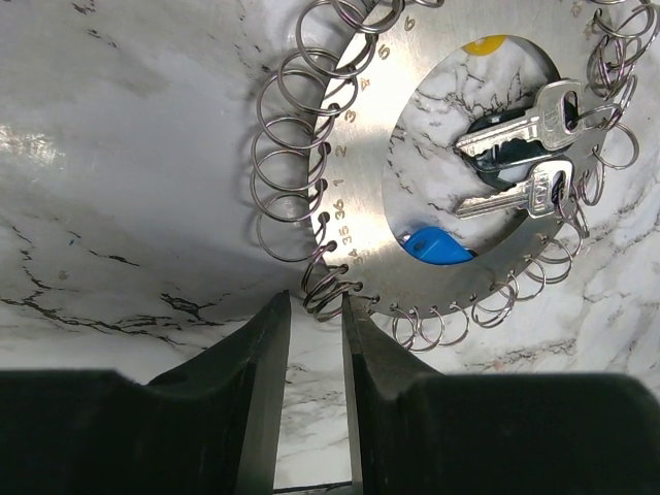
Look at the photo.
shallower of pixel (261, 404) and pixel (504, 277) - pixel (261, 404)
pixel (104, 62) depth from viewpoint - 0.10 m
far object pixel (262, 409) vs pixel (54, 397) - pixel (262, 409)
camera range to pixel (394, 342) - 0.10 m
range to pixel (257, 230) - 0.13 m
